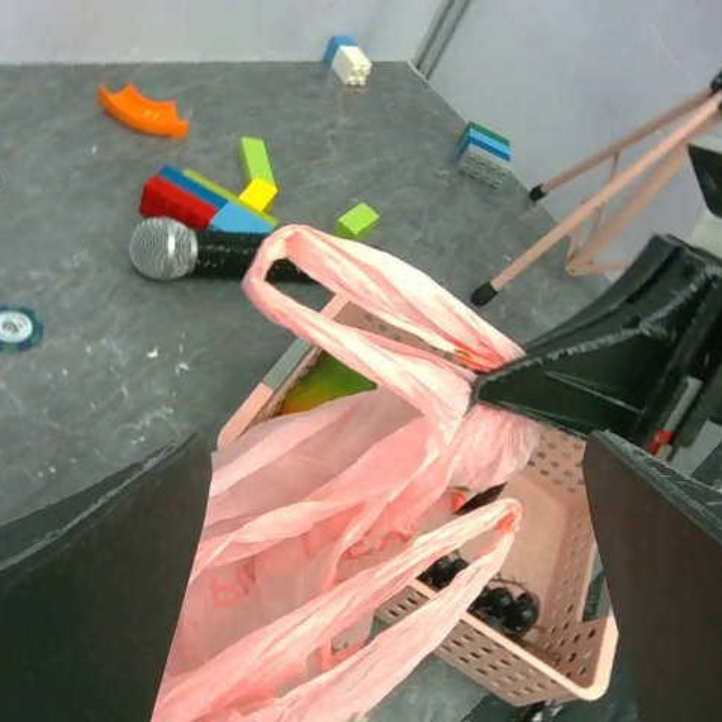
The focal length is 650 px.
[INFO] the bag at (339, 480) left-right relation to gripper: Left.
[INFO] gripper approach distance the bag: 6.2 cm.
